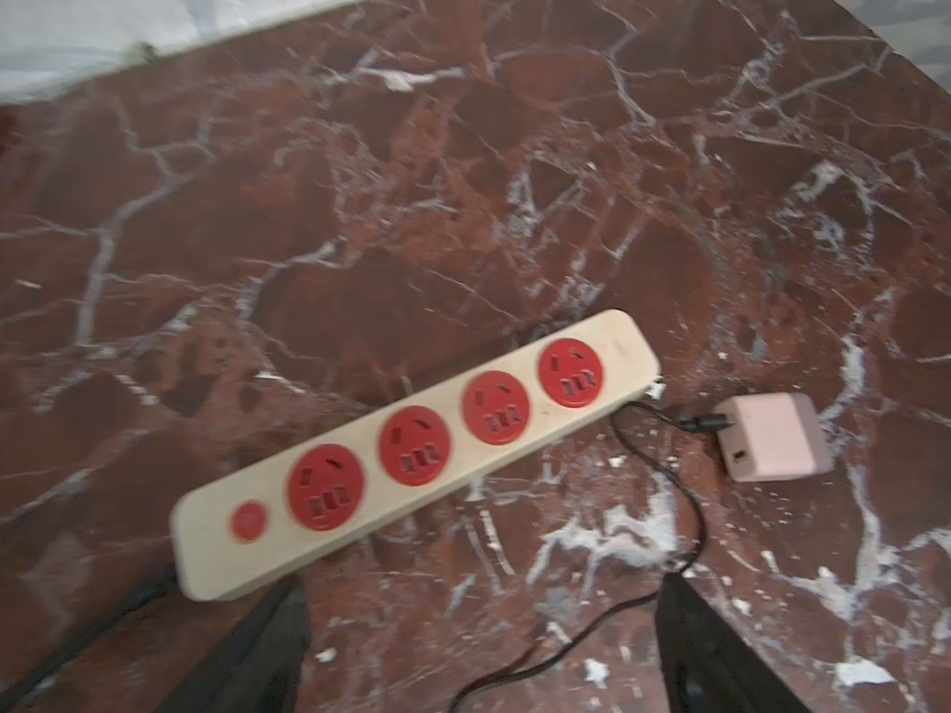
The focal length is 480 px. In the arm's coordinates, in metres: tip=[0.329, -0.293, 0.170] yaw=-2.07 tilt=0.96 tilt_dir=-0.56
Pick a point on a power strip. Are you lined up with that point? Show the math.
Power strip: at (270, 518)
Spot straight below the gripper: (451, 600)
Error right in the image: about -0.084 m
Error up in the image: about 0.031 m
Image right, in the arm's axes = (cos(yaw), sin(yaw)) = (cos(-2.07), sin(-2.07)) = (-0.479, -0.878)
Image up, in the arm's axes = (-sin(yaw), cos(yaw)) = (0.878, -0.479)
Move = error right * image right + error up * image up = -0.084 * (-0.479, -0.878) + 0.031 * (0.878, -0.479) = (0.067, 0.059) m
Target = tip + move = (0.329, -0.293) + (0.067, 0.059) = (0.396, -0.234) m
Length of the move = sqrt(0.067^2 + 0.059^2) = 0.089 m
Lined up (within 0.02 m)? 0.089 >= 0.02, so no
